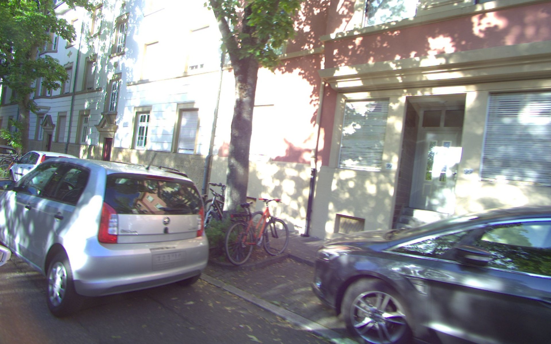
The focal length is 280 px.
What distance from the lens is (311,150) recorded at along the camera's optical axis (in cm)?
784

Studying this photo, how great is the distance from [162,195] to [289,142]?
18.0 feet

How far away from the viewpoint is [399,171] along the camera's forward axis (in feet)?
22.0

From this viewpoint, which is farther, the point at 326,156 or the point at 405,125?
the point at 326,156

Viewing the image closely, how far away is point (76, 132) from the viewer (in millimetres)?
17247

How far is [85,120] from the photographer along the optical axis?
1721cm

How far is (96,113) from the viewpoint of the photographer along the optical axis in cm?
1579

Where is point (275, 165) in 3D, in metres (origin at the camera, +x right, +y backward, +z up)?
(-0.05, -8.47, 0.42)

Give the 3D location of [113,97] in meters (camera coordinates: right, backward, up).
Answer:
(-8.86, -15.35, 4.28)

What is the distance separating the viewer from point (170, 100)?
466 inches

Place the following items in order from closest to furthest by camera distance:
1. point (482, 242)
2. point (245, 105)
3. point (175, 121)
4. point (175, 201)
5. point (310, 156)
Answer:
point (482, 242)
point (175, 201)
point (245, 105)
point (310, 156)
point (175, 121)

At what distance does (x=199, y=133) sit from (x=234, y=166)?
19.0 feet

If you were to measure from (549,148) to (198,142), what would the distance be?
31.7 ft

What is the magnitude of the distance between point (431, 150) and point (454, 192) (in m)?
1.66

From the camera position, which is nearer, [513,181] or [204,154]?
[513,181]

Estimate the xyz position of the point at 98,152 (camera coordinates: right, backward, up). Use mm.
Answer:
(-9590, -15273, 1396)

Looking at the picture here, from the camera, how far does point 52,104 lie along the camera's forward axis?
1998 cm

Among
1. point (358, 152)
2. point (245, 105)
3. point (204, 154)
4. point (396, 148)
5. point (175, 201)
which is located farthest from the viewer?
point (204, 154)

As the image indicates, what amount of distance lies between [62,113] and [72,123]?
1862mm

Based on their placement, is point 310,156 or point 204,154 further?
point 204,154

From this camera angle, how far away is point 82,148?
16458 millimetres

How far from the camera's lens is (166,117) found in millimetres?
11932

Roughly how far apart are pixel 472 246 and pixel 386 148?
4.54 meters
